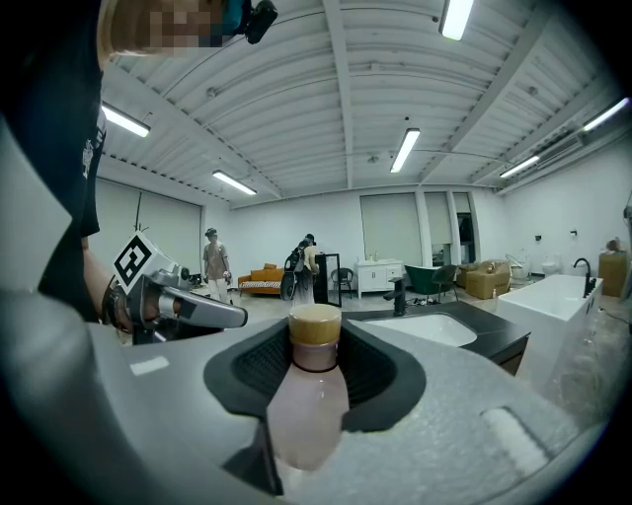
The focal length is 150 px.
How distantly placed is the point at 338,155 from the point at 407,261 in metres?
3.01

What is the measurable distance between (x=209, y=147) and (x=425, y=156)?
12.626 ft

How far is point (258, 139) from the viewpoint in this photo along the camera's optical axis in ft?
6.23

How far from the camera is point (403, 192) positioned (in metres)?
3.50

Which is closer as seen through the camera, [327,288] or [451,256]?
[327,288]

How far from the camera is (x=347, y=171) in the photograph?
10.037 feet

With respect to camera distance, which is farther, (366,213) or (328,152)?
(366,213)

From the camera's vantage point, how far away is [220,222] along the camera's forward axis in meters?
4.01

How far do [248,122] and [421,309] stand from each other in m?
2.64

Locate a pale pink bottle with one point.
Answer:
(306, 400)

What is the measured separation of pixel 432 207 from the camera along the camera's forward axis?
11.129ft

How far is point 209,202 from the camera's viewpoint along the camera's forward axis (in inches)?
141.53

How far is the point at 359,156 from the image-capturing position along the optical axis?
2521mm

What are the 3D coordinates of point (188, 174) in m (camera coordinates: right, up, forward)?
(-2.740, 1.576, 2.377)

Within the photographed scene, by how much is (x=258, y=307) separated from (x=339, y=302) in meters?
1.69

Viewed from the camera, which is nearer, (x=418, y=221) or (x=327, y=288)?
(x=327, y=288)

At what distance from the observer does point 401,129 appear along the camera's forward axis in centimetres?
174.7

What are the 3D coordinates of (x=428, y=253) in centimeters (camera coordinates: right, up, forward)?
(281.7, -15.0, 327.6)
